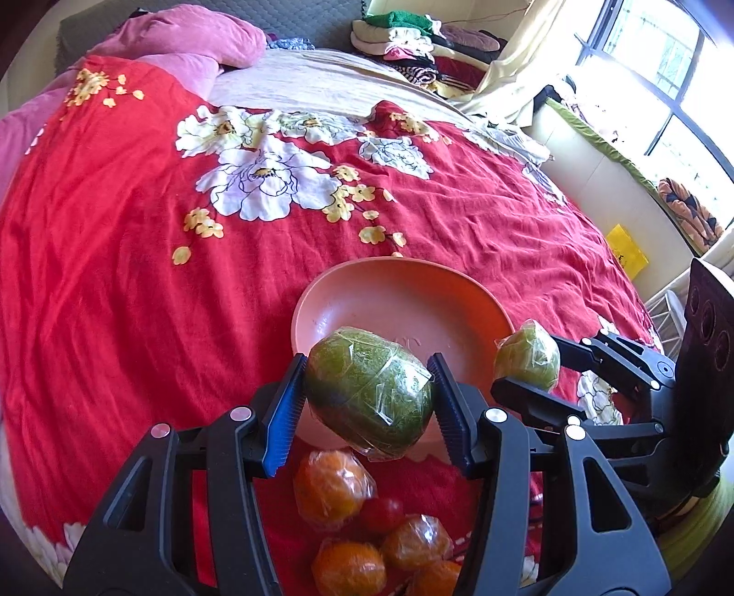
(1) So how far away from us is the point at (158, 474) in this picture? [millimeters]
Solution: It's 44mm away.
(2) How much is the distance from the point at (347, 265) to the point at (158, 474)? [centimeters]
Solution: That's roughly 17.0cm.
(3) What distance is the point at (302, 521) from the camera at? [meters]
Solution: Estimated at 0.113m.
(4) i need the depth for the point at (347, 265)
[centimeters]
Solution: The point at (347, 265) sits about 19.7cm away.
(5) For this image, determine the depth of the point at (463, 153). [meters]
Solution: It's 0.419m away.
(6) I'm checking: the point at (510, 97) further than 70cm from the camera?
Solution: Yes
